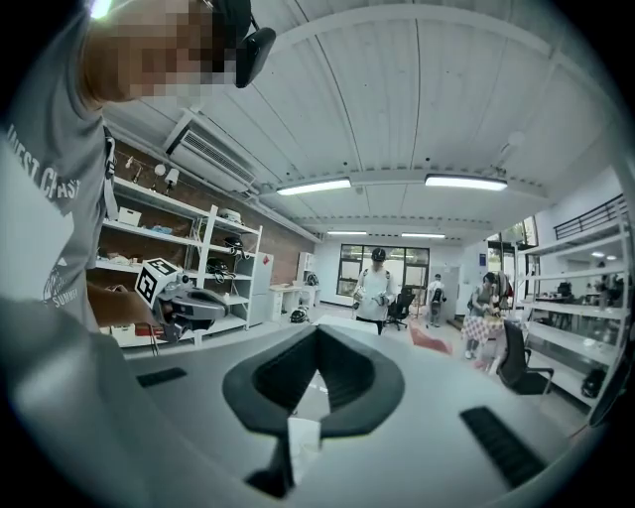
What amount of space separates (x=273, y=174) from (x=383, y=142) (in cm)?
172.7

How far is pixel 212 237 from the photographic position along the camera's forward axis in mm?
2279

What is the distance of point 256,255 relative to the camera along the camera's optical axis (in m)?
2.473

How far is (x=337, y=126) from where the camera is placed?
4.253 ft

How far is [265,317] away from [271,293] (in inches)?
21.78

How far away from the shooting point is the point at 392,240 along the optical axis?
4.731 meters

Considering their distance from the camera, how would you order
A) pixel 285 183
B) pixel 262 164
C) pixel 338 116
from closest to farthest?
pixel 338 116, pixel 262 164, pixel 285 183

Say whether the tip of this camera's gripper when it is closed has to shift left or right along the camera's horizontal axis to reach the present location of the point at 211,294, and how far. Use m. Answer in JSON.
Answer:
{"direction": "left", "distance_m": 0.213}

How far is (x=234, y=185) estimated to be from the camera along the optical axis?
2.120m

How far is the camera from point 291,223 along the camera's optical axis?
3870mm

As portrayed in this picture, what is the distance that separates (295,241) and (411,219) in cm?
340.9

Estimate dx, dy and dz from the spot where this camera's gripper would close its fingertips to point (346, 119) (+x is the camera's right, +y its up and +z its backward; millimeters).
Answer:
(282, 1381, -1087)

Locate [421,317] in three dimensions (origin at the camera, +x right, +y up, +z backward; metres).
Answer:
(3.045, -1.962, -3.766)

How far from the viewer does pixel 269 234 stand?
369.6 cm

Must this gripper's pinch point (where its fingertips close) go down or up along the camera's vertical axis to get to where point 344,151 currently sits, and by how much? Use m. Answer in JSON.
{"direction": "up", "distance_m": 1.321}

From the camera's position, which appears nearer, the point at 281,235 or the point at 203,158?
the point at 203,158

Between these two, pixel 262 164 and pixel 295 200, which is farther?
pixel 295 200

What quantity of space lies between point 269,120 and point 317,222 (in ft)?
9.951

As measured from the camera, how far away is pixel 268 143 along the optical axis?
1.595 m

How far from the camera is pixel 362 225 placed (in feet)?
12.448

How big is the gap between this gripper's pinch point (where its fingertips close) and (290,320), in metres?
3.542

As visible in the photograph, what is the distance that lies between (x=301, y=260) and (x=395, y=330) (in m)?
3.458

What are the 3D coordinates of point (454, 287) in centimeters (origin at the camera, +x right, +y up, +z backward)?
(415.4, -106.7, -360.1)

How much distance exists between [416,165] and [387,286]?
1614 mm

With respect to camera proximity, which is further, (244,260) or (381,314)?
(244,260)

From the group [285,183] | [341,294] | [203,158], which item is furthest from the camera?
[341,294]

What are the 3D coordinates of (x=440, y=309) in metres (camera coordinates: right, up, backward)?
(3.294, -1.547, -3.294)
